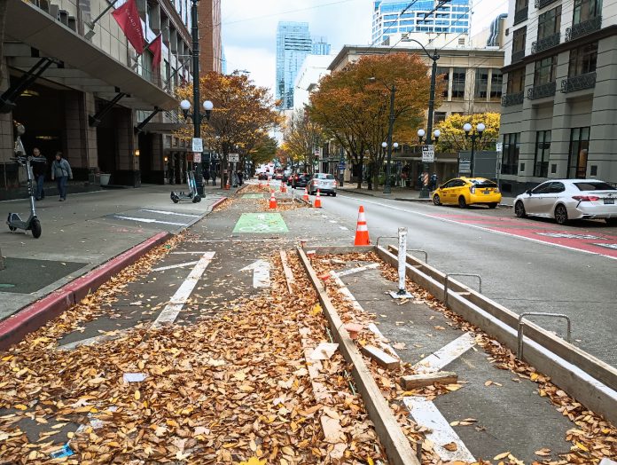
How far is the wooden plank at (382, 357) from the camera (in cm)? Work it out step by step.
Edge pixels: (362, 346), (398, 368)
True size ≈ 36.7 cm
Size in pixels = sqrt((398 - 362)^2 + (368 - 346)^2) = 42 px
Focal length ≈ 490 px
Distance from the camera = focal length * true size / size in pixels = 490 * 36.7 / 42 = 428.2 cm
